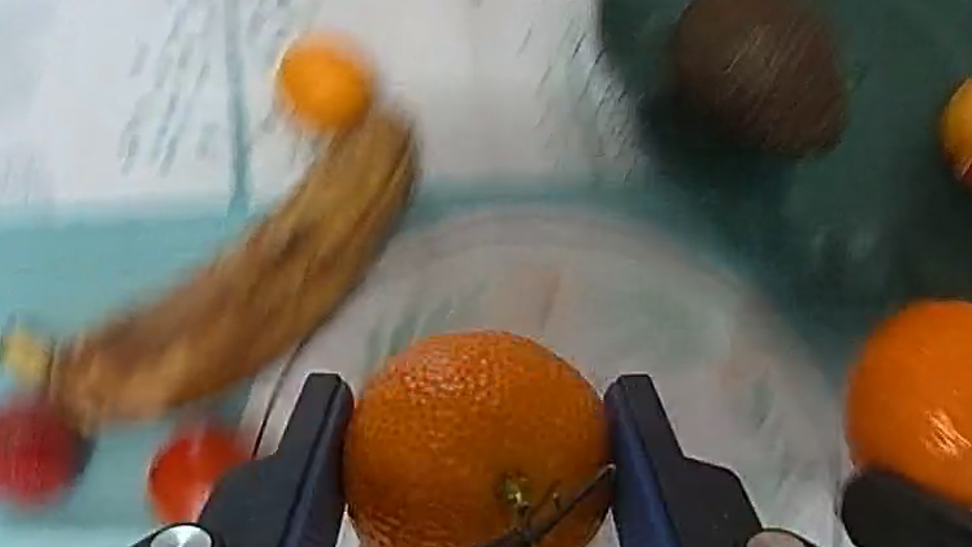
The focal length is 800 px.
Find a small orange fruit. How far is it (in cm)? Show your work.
Location: (322, 85)
Edge pixels: (289, 117), (359, 51)
Size in the image = √((359 - 289)² + (117 - 51)²) = 96 px
True size ≈ 3.3 cm
Distance = focal length × true size / size in the image = 800 × 3.3 / 96 = 27.5 cm
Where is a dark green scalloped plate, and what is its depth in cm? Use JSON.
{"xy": [885, 255], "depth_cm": 27.2}
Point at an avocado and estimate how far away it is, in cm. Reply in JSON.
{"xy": [754, 78], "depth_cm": 25.4}
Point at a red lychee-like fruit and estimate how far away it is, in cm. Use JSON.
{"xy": [22, 451], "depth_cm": 19.4}
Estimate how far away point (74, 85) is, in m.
0.281
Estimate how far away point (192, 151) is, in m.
0.273
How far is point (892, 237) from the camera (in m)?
0.279
